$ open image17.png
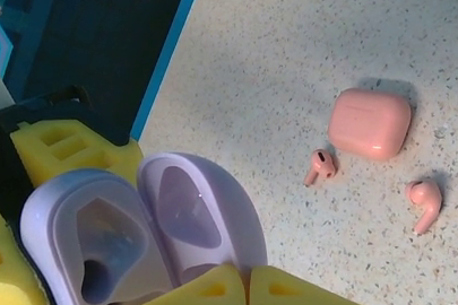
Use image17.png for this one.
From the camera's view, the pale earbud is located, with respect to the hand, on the right.
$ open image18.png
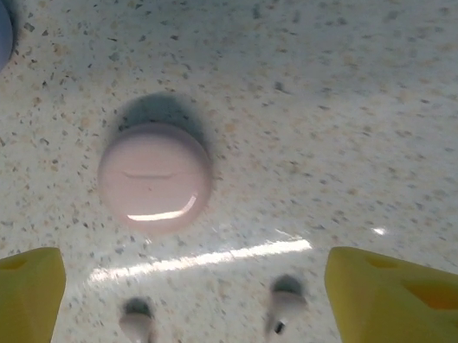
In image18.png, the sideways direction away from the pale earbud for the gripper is right.
